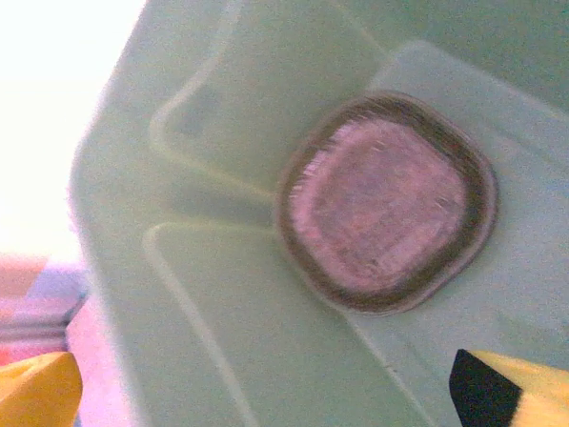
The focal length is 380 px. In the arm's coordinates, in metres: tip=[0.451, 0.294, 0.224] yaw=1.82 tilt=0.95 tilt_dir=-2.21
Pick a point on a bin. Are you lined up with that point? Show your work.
Bin: at (246, 363)
Spot straight below the gripper: (476, 334)
Offset right in the picture ≈ -0.085 m
Offset up in the picture ≈ -0.011 m
Picture right, in the arm's axes = (cos(yaw), sin(yaw)) = (cos(1.82), sin(1.82)) = (-0.247, 0.969)
Picture up, in the arm's axes = (-sin(yaw), cos(yaw)) = (-0.969, -0.247)
Move = offset right · picture right + offset up · picture up = -0.085 · (-0.247, 0.969) + (-0.011) · (-0.969, -0.247) = (0.032, -0.080) m
Goal = tip + move = (0.451, 0.294) + (0.032, -0.080) = (0.483, 0.214) m
Distance to move = √(0.032² + (-0.080)²) = 0.086 m
Lined up (within 0.02 m)? 0.086 ≥ 0.02, so no
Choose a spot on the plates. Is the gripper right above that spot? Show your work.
Plates: at (385, 203)
Spot straight below the gripper: (476, 334)
Offset right in the picture ≈ -0.043 m
Offset up in the picture ≈ 0.094 m
Picture right, in the arm's axes = (cos(yaw), sin(yaw)) = (cos(1.82), sin(1.82)) = (-0.247, 0.969)
Picture up, in the arm's axes = (-sin(yaw), cos(yaw)) = (-0.969, -0.247)
Move = offset right · picture right + offset up · picture up = -0.043 · (-0.247, 0.969) + 0.094 · (-0.969, -0.247) = (-0.080, -0.065) m
Goal = tip + move = (0.451, 0.294) + (-0.080, -0.065) = (0.371, 0.229) m
Distance to move = √((-0.080)² + (-0.065)²) = 0.103 m
Lined up (within 0.02 m)? 0.103 ≥ 0.02, so no
